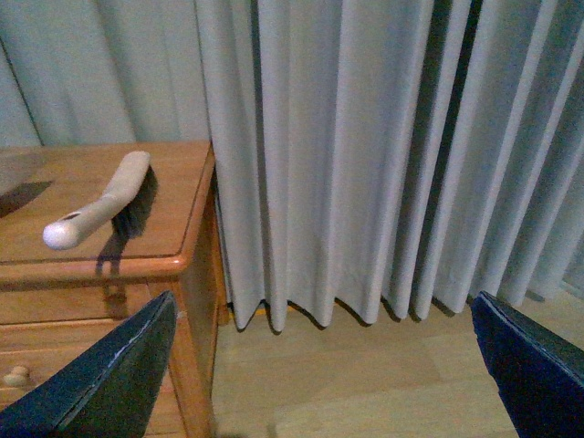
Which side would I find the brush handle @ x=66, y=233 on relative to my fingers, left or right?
Left.
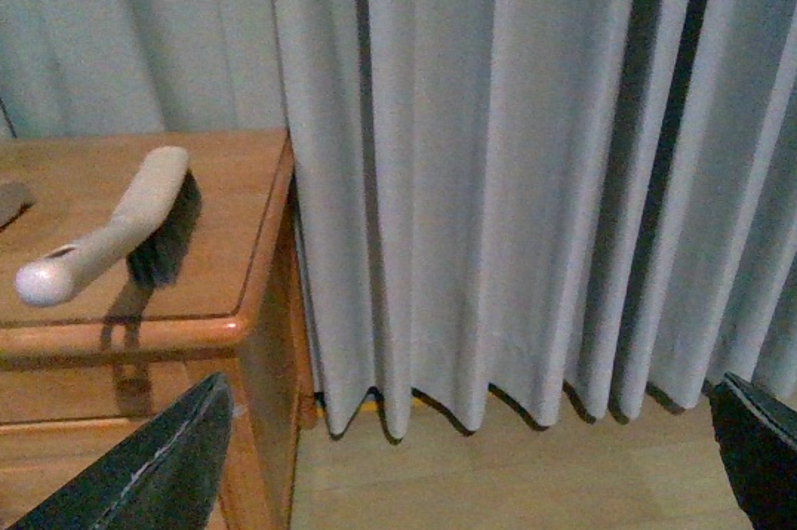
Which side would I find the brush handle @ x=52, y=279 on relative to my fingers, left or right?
Left.
